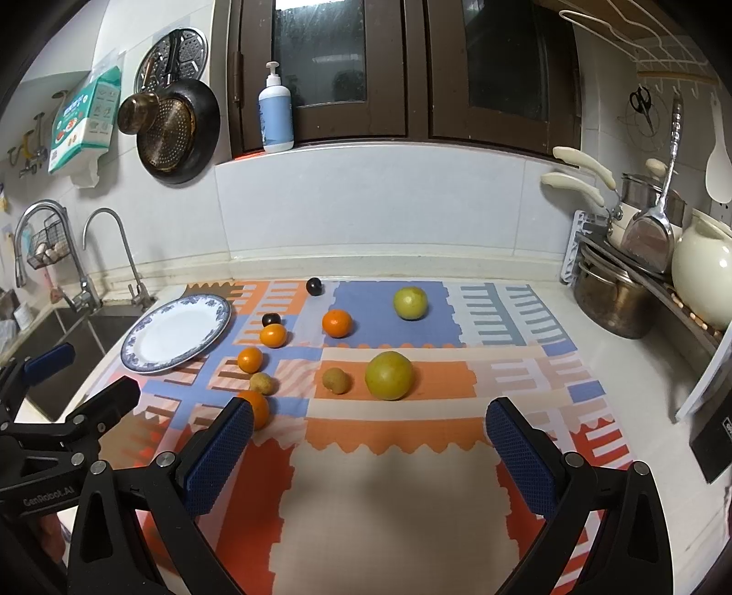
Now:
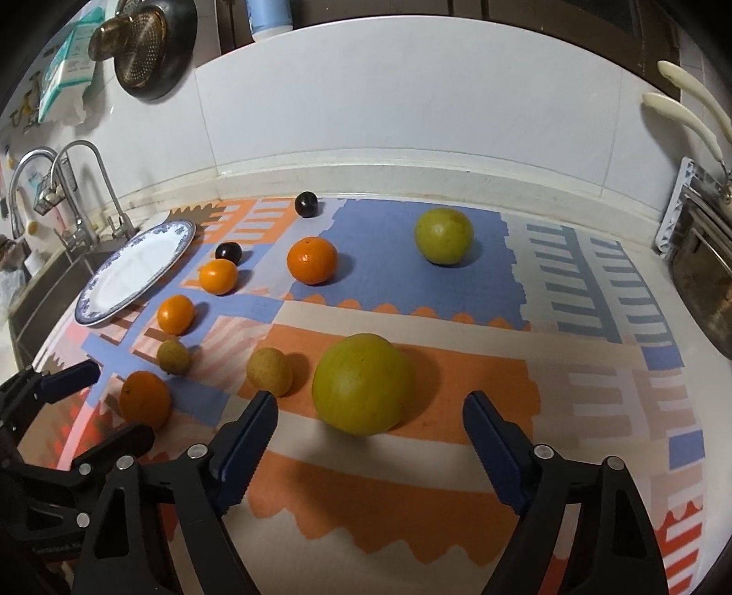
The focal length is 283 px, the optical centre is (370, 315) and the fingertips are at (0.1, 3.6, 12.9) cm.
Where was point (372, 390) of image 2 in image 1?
[400, 374]
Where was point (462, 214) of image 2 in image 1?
[420, 288]
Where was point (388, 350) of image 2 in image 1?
[400, 356]
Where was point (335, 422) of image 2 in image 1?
[382, 393]
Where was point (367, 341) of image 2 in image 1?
[389, 354]
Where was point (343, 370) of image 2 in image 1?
[383, 367]
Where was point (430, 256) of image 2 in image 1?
[404, 316]
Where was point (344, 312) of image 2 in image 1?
[362, 350]
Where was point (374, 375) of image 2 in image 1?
[399, 366]
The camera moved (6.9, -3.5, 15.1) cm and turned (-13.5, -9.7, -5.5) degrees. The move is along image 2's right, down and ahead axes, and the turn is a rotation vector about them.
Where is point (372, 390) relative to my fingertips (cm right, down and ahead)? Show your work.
In image 1: (400, 374)
Lens distortion: small
With the camera's turn undone = (400, 374) rotated by (13.5, 9.7, 5.5) degrees = (446, 312)
Parallax in y = 312 - 390 = -78 px
Pixels from centre = 312 - 315 = -3 px
Depth = (focal length * move down - pixels from centre * move ahead) / parallax = (283 * (-3.5) - (-3) * 15.1) / (-78) = (-990.5 - (-45.3)) / (-78) = -945.2 / (-78) = 12.1 cm
Right of the camera = (x - centre x) * depth / focal length = (372 - 370) * 12.1 / 283 = 0.1 cm
Down from the camera = (y - centre y) * depth / focal length = (390 - 315) * 12.1 / 283 = 3.2 cm
Offset = (right, down, depth) - fingertips = (0.1, 3.2, 12.1) - (0.1, 3.6, 12.9) = (0.0, -0.4, -0.8) cm
Between the fingers? yes
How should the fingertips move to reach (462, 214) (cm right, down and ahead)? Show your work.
In image 1: (420, 288)
Lens distortion: too large to triangulate
Depth: about 20.7 cm
Right of the camera: about 7.4 cm
Down from the camera: about -8.0 cm
Offset = (right, down, depth) - fingertips = (7.4, -8.0, 20.7) - (0.1, 3.6, 12.9) = (7.3, -11.6, 7.8) cm
Between the fingers? no
